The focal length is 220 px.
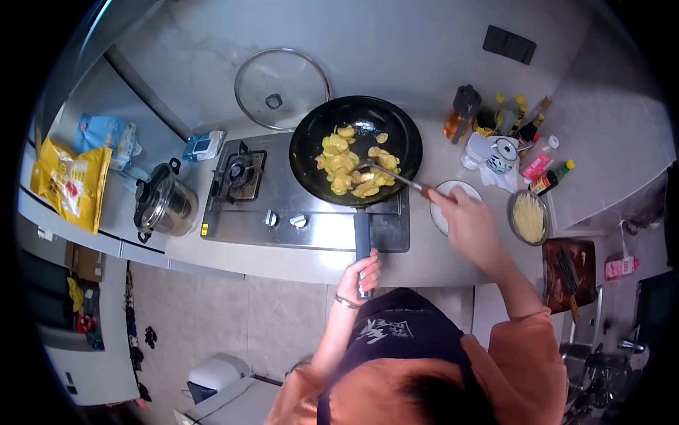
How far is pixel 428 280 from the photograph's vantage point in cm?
55.4

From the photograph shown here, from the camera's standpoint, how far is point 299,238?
0.616 metres

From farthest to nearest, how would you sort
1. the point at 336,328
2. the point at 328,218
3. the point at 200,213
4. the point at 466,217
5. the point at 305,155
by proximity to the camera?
the point at 200,213 > the point at 328,218 > the point at 305,155 > the point at 336,328 > the point at 466,217

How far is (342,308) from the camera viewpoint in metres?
0.382

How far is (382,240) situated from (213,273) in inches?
61.60

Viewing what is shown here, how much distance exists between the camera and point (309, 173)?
1.832 feet

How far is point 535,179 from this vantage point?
57.2 cm

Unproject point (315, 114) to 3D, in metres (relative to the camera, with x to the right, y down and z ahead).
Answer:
(-0.097, -0.287, 0.558)

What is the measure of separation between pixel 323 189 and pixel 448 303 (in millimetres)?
1390

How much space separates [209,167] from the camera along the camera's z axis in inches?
30.27

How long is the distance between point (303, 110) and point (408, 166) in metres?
0.513

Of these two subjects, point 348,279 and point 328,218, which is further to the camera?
point 328,218

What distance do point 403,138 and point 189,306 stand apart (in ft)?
6.832

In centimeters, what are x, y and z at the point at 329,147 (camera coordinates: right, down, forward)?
(-6.0, -20.1, 60.7)

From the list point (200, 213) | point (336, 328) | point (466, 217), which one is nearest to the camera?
point (466, 217)

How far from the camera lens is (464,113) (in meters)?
0.545

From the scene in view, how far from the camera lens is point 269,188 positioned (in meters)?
0.685

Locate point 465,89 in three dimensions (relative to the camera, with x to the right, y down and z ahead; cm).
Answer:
(35.2, -39.1, 51.3)

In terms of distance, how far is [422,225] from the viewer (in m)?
0.607

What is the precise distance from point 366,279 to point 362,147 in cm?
39.4

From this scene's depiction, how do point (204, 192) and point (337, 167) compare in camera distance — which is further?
point (204, 192)

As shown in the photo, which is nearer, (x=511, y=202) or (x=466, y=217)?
(x=466, y=217)

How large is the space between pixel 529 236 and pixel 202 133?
1365 mm
